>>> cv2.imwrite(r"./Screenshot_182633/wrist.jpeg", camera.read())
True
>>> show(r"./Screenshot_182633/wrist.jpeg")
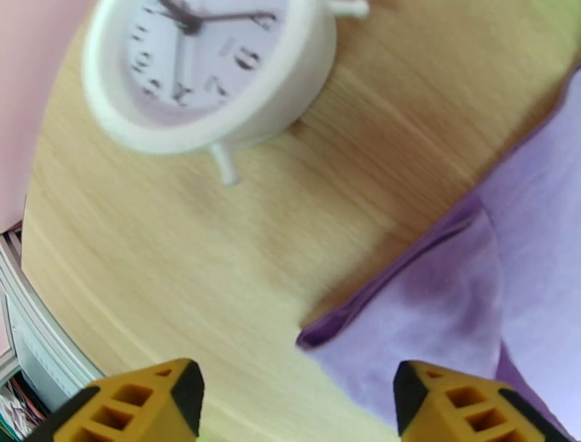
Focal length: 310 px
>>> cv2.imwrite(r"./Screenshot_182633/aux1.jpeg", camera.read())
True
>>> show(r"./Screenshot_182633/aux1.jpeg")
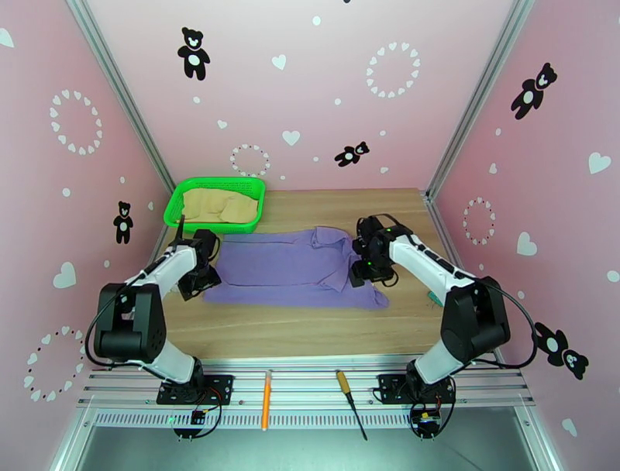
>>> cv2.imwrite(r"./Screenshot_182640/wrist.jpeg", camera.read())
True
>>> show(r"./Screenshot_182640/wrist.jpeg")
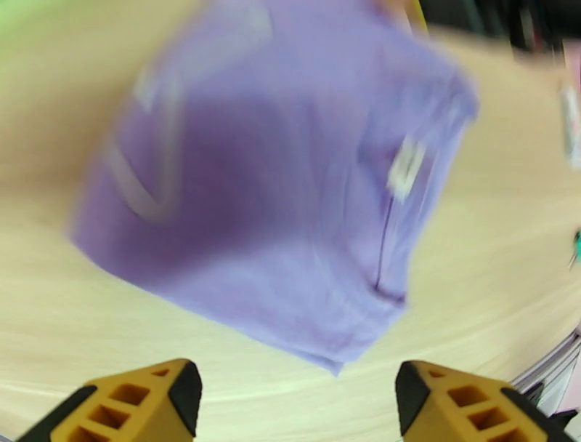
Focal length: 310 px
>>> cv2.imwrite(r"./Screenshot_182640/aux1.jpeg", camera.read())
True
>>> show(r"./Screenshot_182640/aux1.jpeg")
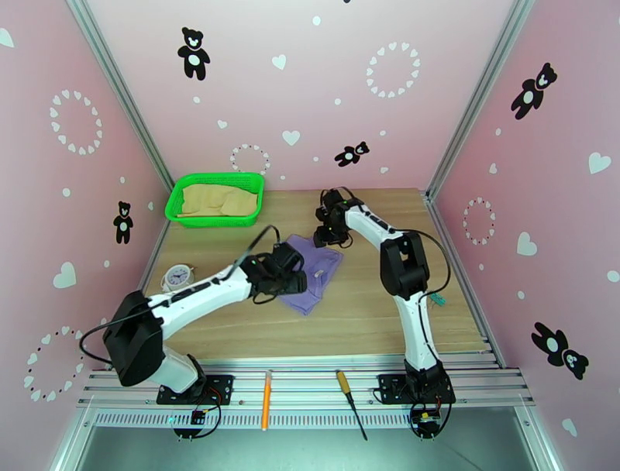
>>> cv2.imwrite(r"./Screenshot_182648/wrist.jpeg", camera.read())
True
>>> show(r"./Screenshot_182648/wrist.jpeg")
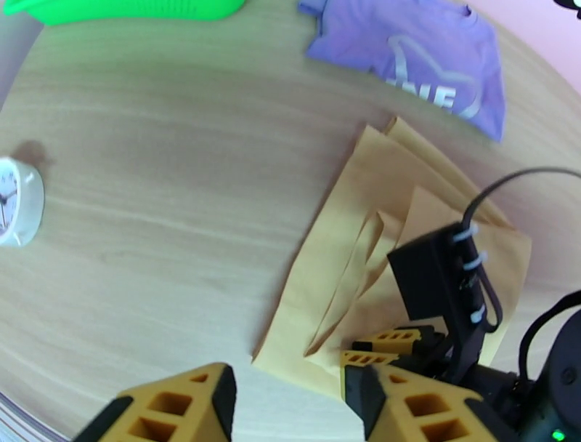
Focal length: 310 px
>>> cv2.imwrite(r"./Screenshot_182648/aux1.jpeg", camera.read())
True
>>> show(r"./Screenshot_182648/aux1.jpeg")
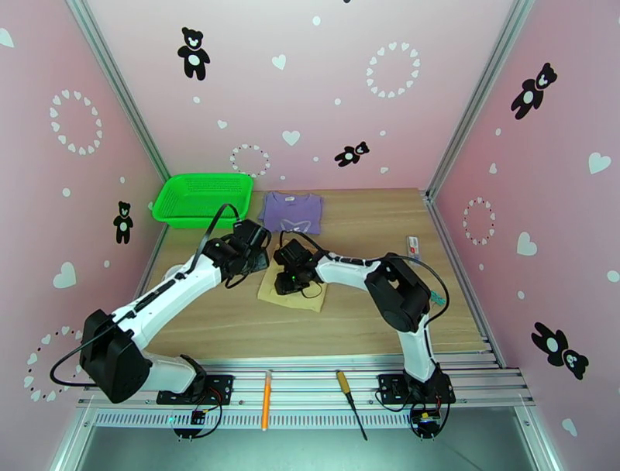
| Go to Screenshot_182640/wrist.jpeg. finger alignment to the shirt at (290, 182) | Left: 0.004 meters, up: 0.021 meters |
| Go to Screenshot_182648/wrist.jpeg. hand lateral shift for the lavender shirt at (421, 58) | Right: 0.122 meters |
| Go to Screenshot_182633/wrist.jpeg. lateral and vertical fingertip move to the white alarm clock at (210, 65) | Left: 0.028 meters, up: 0.091 meters |
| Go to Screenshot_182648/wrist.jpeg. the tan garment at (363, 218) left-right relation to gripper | Right |
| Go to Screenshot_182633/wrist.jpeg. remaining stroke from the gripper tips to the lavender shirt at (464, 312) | 0.023 meters |
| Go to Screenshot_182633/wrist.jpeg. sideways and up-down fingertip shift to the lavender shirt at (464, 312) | Right: 0.069 meters, up: 0.002 meters |
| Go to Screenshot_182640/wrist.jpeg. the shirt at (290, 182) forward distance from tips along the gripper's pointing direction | 0.126 meters |
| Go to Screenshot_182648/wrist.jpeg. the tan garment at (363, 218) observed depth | 0.259 meters |
